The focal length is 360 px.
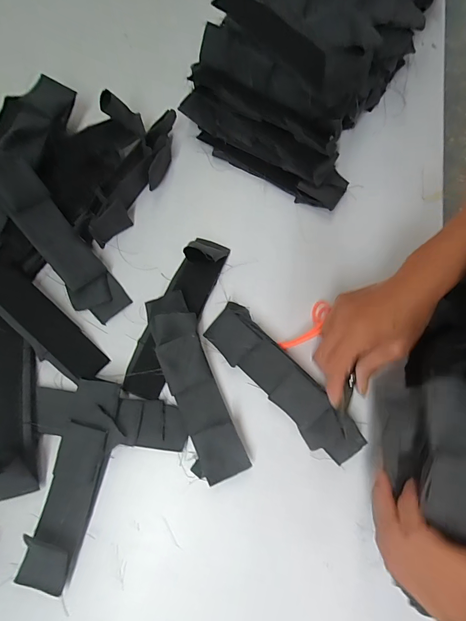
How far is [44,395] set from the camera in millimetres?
395

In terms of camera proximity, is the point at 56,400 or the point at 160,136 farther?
the point at 160,136

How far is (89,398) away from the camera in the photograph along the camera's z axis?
0.37 m

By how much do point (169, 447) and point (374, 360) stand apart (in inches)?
8.75

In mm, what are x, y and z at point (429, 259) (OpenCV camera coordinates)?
(169, -44, 313)

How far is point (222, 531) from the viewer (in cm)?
36.8

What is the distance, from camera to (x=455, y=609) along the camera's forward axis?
235mm

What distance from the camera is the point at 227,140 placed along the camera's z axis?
0.47 metres

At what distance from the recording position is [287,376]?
1.259ft

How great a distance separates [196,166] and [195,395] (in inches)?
11.78

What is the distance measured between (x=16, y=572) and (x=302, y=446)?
29.8cm

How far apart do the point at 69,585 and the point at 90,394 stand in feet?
0.60

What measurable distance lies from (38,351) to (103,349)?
66 millimetres

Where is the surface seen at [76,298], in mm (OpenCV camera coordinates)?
(-178, -14, 417)

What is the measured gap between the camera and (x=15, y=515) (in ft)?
1.21

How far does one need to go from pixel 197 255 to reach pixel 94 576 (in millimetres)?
338

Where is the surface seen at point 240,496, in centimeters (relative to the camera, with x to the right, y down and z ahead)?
(0.8, 19.1, 37.3)

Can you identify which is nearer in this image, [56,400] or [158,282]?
[56,400]

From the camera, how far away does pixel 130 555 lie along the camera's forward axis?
360 millimetres

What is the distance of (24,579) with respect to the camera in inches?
13.48

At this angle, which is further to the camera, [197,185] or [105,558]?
[197,185]
